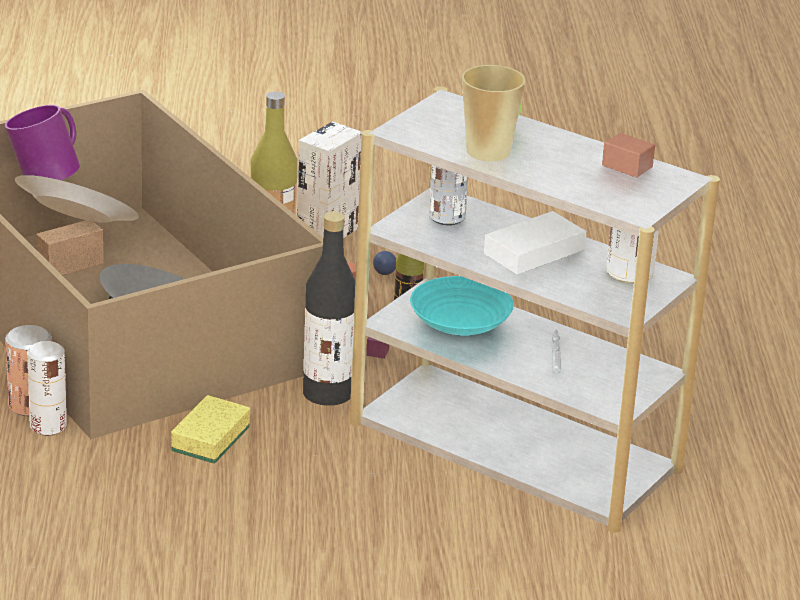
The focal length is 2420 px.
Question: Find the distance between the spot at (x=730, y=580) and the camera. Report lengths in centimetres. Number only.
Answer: 329

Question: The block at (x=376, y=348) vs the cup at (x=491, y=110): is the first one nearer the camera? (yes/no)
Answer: No

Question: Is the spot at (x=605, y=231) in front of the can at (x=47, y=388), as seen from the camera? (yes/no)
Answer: No

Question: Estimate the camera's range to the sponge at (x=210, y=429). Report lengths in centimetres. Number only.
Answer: 349

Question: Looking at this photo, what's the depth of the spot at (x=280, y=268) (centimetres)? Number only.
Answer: 356

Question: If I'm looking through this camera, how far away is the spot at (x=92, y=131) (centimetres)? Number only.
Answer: 399

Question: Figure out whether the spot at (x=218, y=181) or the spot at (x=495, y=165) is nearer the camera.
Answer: spot at (x=495, y=165)

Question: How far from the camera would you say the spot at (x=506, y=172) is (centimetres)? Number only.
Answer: 326

